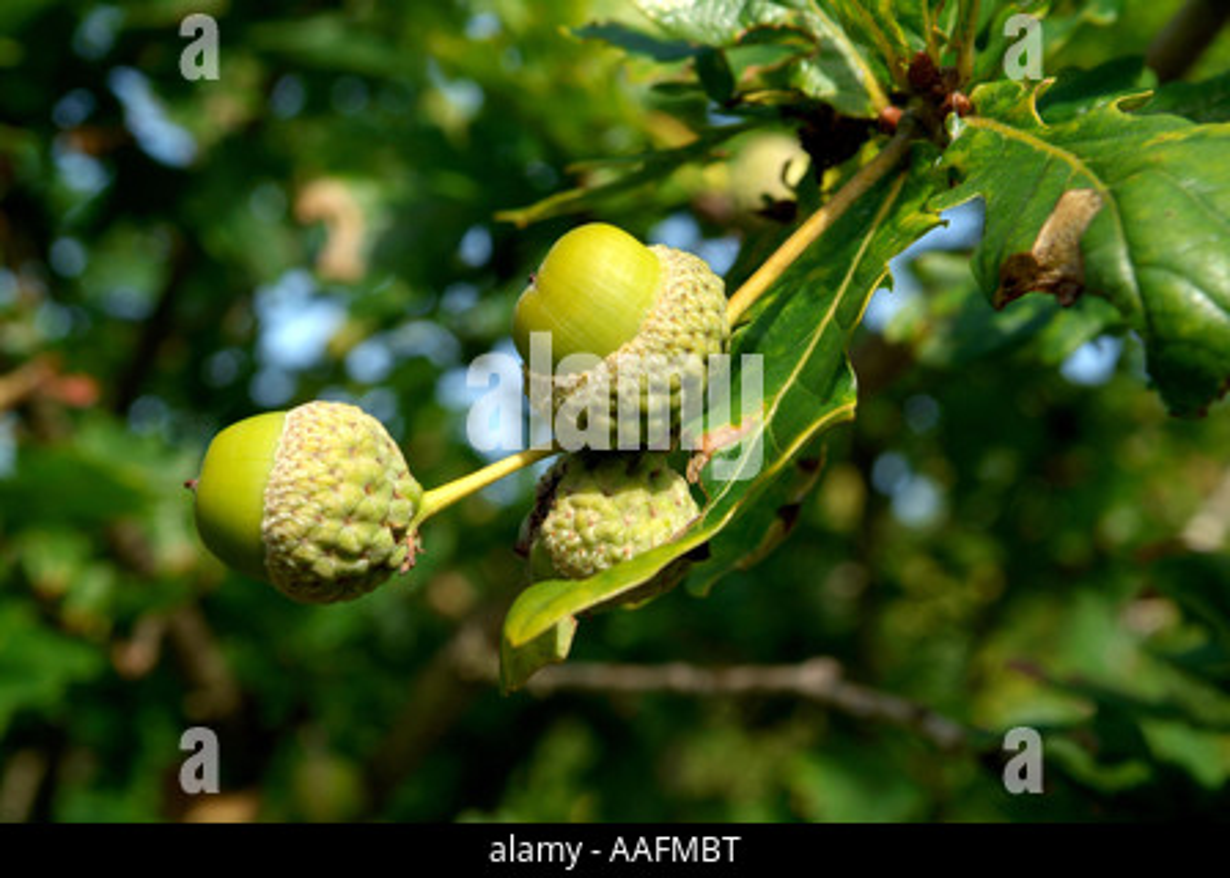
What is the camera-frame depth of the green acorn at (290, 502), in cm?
15.2
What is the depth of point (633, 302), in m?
0.16
